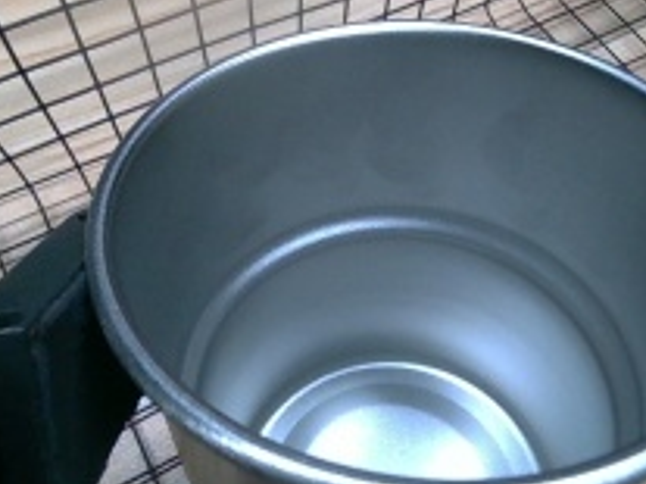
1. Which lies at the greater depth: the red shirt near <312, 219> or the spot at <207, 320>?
red shirt not visible
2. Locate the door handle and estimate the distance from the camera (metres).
door handle not found
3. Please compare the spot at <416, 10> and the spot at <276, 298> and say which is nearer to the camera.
the spot at <276, 298>
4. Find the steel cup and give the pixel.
<435, 291>
